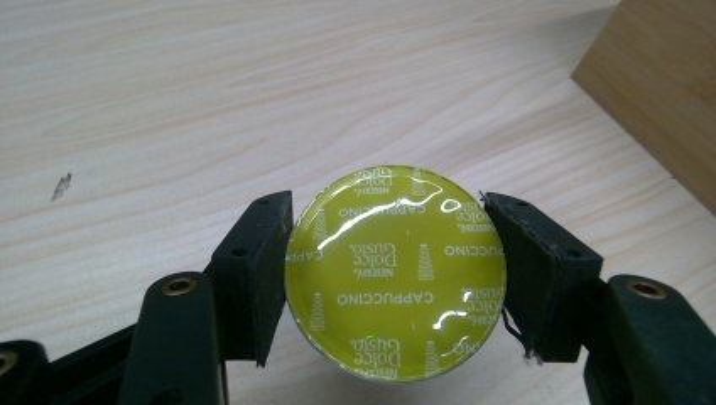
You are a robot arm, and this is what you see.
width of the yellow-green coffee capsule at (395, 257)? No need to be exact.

Approximately 5 cm.

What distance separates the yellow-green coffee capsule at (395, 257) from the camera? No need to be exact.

Approximately 8 cm.

